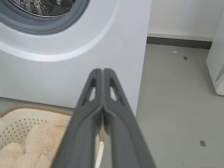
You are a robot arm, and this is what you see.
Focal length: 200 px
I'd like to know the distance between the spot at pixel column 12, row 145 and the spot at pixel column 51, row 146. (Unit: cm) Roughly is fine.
11 centimeters

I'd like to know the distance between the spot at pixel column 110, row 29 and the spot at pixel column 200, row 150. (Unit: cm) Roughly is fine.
46 centimeters

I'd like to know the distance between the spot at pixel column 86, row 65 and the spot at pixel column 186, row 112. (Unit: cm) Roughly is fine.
41 centimeters

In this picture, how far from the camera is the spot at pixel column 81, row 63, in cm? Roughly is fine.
56 centimeters

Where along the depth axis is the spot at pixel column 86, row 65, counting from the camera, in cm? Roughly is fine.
56 centimeters

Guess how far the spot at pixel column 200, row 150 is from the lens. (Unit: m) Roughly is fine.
0.64 meters

